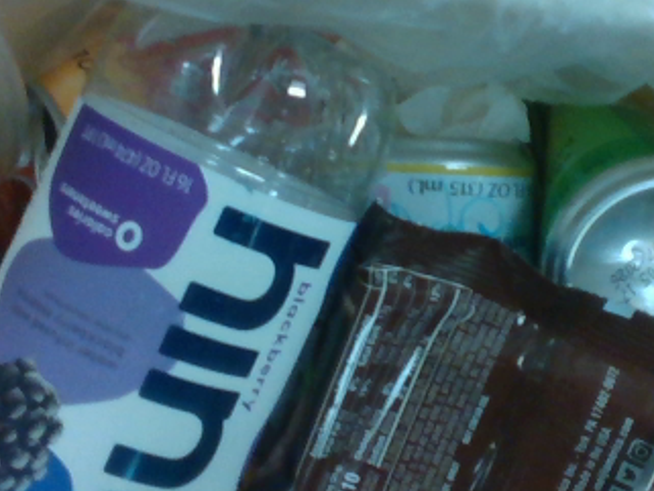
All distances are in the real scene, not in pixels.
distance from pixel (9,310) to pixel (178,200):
0.042 meters.
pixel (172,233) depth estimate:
0.233 meters.
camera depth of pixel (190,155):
0.233 meters.
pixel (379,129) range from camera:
0.267 meters.
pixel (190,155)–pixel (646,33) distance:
0.087 meters.
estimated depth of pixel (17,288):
0.245 meters.
